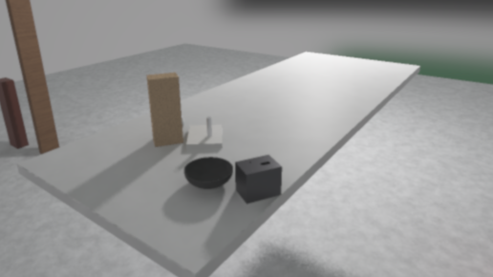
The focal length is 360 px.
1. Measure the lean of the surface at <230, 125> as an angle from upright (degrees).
90 degrees
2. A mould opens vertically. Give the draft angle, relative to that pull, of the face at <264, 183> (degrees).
0 degrees
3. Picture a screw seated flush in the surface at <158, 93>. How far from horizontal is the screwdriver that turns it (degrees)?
0 degrees
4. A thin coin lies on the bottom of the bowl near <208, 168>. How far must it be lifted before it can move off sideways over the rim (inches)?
1.2 inches
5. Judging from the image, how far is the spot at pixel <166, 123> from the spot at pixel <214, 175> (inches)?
8.7 inches
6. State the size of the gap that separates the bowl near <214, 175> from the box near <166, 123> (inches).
6.5 inches
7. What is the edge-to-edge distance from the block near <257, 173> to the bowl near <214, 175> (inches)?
0.4 inches
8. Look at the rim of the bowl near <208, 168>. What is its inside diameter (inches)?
4.2 inches
